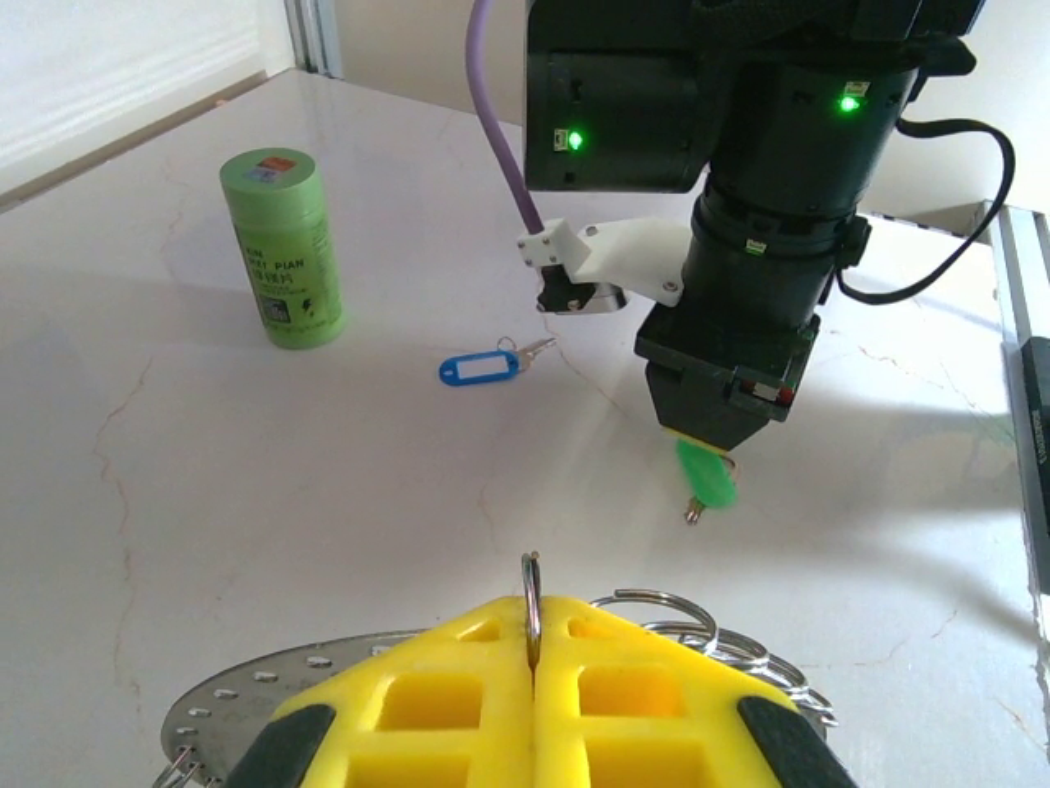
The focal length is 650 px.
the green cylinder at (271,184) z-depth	33 centimetres
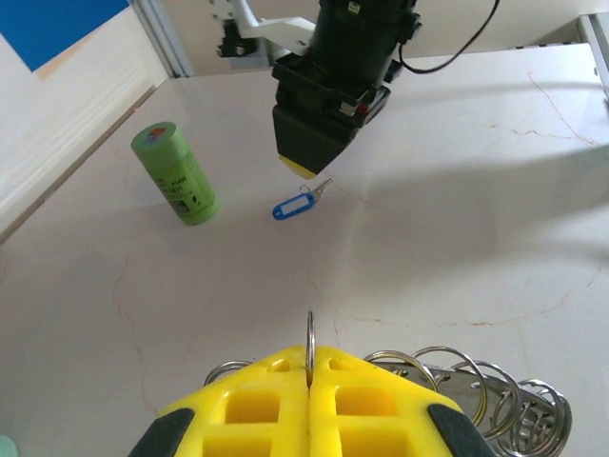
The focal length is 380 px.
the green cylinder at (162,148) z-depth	36 centimetres
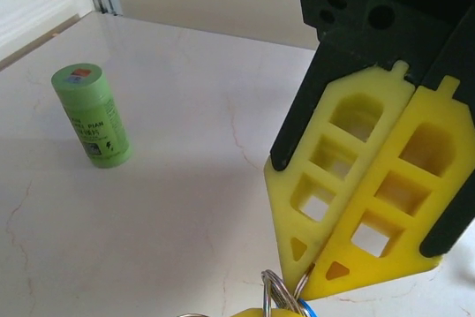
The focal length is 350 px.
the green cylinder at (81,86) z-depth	33 centimetres
